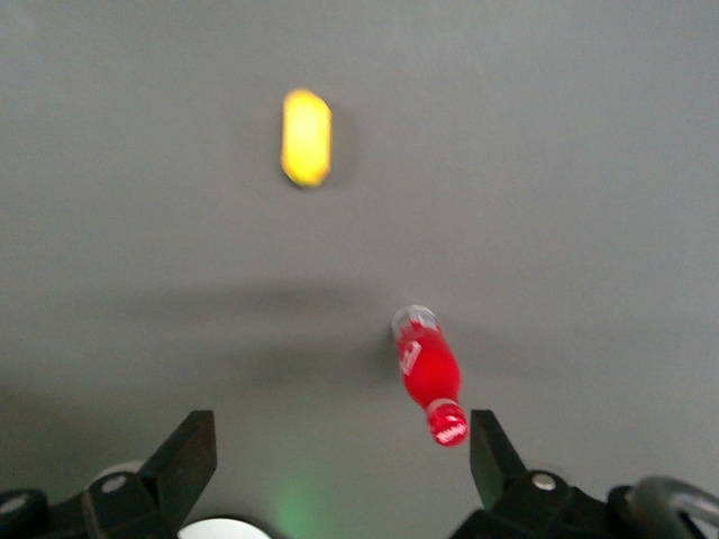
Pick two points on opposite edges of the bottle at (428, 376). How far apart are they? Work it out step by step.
Physical span ~ 4.7 cm
Opposite edges: (406, 387), (456, 364)
Apparent span = sqrt((456 - 406)**2 + (387 - 364)**2) = 55 px
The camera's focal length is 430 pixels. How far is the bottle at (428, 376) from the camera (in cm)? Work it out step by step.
Depth = focal length * physical span / apparent span = 430 * 4.7 / 55 = 36.7 cm
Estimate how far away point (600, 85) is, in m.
0.428
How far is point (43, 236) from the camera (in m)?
0.436
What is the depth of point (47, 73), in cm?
39.7
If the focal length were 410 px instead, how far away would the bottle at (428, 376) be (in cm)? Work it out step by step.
Depth = focal length * physical span / apparent span = 410 * 4.7 / 55 = 35.0 cm
